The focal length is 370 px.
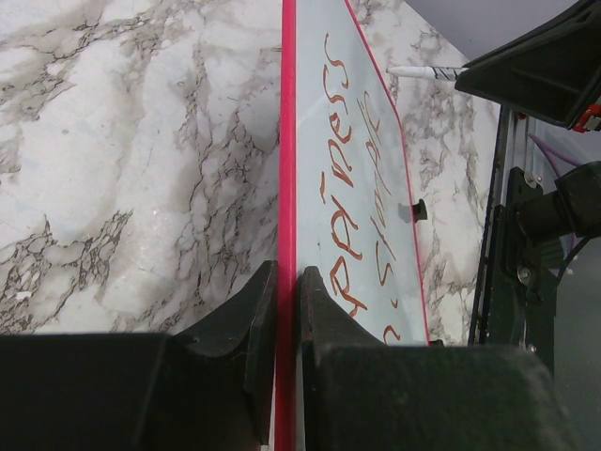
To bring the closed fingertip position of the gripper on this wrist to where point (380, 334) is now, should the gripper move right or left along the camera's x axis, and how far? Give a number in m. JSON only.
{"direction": "right", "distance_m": 0.054}

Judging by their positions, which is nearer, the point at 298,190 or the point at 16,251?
the point at 298,190

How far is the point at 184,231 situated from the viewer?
31.1 cm

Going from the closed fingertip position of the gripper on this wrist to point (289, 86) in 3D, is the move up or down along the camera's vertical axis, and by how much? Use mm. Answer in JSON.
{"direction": "up", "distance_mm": 85}

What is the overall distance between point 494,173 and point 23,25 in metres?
0.60

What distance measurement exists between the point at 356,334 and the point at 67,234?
266 mm

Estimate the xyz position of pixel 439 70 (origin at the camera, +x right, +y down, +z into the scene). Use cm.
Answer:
(10.6, -12.3, 28.3)

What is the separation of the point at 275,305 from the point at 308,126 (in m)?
0.09

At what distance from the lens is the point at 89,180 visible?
0.948ft

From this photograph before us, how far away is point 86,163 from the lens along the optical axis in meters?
0.29

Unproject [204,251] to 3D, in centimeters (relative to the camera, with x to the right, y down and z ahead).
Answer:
(-8.4, 1.8, 31.3)

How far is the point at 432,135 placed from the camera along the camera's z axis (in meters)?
0.52

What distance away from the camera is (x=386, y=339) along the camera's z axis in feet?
0.77

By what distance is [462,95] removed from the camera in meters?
0.60

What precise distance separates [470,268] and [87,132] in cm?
44.7

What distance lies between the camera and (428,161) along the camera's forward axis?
500 mm

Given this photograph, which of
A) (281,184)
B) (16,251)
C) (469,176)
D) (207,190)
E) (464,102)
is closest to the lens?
(281,184)

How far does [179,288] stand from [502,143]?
0.57 meters

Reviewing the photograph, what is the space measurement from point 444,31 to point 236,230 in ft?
1.86

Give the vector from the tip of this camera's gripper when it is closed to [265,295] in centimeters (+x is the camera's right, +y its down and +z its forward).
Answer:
(-0.5, 0.0, -4.2)

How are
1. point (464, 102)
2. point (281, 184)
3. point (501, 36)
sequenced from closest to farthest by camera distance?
point (281, 184) → point (464, 102) → point (501, 36)

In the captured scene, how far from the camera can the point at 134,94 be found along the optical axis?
1.083 ft

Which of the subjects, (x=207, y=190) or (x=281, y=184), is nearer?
(x=281, y=184)

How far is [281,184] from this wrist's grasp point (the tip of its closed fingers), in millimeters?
38

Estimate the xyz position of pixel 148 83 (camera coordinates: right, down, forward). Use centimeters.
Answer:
(-14.4, -13.7, 34.0)

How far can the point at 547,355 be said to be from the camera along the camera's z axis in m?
0.48

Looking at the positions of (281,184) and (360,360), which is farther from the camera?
(281,184)
